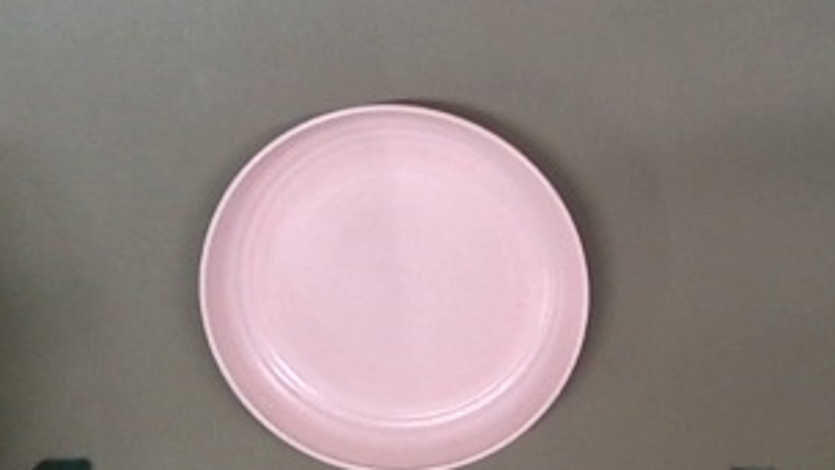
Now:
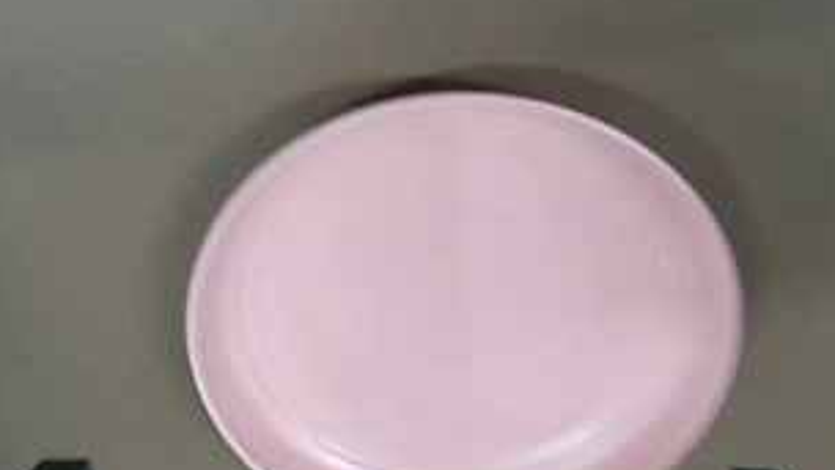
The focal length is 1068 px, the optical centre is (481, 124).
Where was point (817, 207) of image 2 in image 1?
[645, 197]
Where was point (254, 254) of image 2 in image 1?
[247, 235]
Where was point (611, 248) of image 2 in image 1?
[497, 229]
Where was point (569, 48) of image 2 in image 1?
[455, 83]
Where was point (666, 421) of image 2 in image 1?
[549, 367]
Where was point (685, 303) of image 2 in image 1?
[554, 270]
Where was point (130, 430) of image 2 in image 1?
[162, 388]
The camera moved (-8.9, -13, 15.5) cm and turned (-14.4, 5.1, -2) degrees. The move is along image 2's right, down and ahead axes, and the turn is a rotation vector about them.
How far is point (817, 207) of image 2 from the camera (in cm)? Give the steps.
Same point in image 1: (645, 197)
Lens distortion: small
Without the rotation = (645, 197) rotated by (14.4, -5.1, 2) degrees = (552, -69)
Shift in y = -69 - 207 = -276 px
Pixels from centre = -69 - 124 = -193 px
Depth = (focal length × move down - pixels from centre × move ahead) / shift = (1068 × (-13) - (-193) × 15.5) / (-276) = (-13884 - (-2991.5)) / (-276) = -10892.5 / (-276) = 39.5 cm
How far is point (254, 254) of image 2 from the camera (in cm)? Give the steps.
Same point in image 1: (247, 235)
Lens distortion: small
Without the rotation = (247, 235) rotated by (14.4, -5.1, 2) degrees = (144, -46)
Shift in y = -46 - 254 = -300 px
Pixels from centre = -46 - 124 = -170 px
Depth = (focal length × move down - pixels from centre × move ahead) / shift = (1068 × (-13) - (-170) × 15.5) / (-300) = (-13884 - (-2635)) / (-300) = -11249 / (-300) = 37.5 cm
